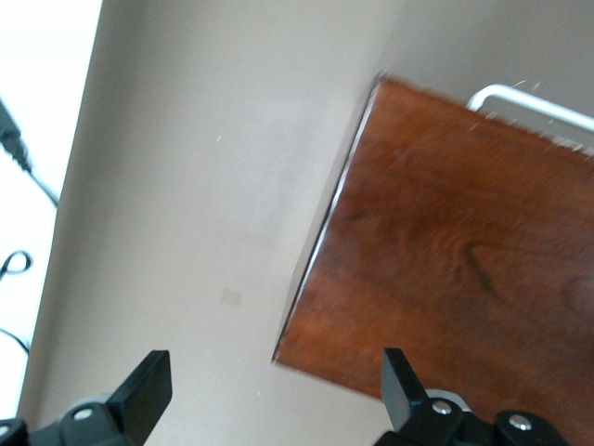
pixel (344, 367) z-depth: 12.6 in
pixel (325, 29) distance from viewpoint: 17.8 in
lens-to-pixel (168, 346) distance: 22.2 in
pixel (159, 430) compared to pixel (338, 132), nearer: Pixel (338, 132)
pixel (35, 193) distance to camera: 20.3 in
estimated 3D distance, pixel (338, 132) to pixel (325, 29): 5.0 in
